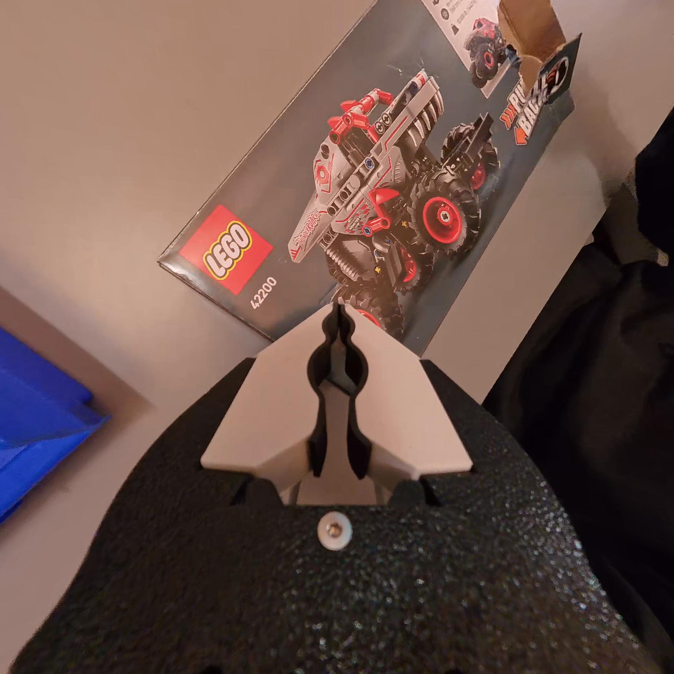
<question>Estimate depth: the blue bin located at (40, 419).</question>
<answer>roughly 12.2 centimetres</answer>
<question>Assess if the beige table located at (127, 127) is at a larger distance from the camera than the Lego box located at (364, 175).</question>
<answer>yes</answer>
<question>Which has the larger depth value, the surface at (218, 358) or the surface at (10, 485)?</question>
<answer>the surface at (218, 358)</answer>
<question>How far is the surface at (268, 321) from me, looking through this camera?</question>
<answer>roughly 13.6 centimetres</answer>
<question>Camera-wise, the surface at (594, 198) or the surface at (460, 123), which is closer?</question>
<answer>the surface at (460, 123)</answer>
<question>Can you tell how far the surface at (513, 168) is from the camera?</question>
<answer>roughly 19.8 centimetres</answer>
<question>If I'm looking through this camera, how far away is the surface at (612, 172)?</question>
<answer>roughly 37.8 centimetres</answer>
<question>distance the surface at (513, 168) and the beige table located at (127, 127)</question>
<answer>roughly 26.2 centimetres</answer>
